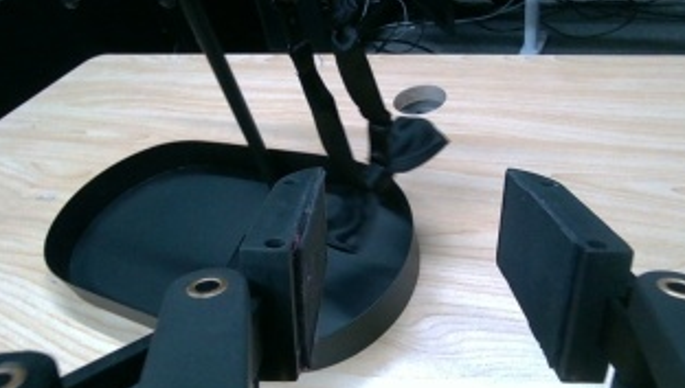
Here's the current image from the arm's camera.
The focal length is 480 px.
Estimate the camera's range to the strap near (x=332, y=115). Answer in a sentence.

As far as I can tell, the strap near (x=332, y=115) is 10.4 in from the camera.

Please report the distance between the lens and pixel (x=141, y=176). Answer in a sentence.

Relative to the camera, pixel (x=141, y=176) sits at a depth of 17.5 in.

From where this photo was taken, how far away is pixel (x=369, y=242)? Answer in a sentence.

The camera's distance to pixel (x=369, y=242) comes out to 12.7 in.

What's the z-distance of pixel (x=308, y=12) from the camera? Answer in a sentence.

The estimated depth of pixel (x=308, y=12) from the camera is 8.9 in.

